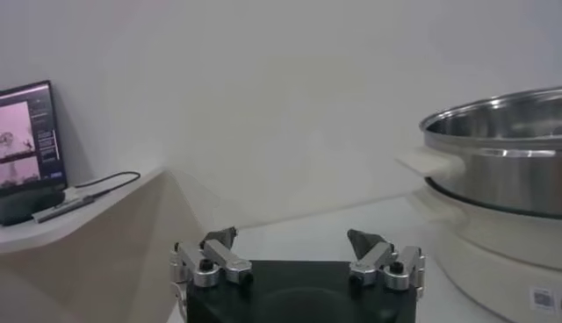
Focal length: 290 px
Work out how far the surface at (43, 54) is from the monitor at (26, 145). 0.214 m
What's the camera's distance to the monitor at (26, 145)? 0.673 m
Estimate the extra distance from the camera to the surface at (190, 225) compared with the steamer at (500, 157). 0.455 m
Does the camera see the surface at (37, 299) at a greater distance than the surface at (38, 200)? Yep
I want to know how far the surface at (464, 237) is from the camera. 0.345 m
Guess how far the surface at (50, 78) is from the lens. 0.674 m
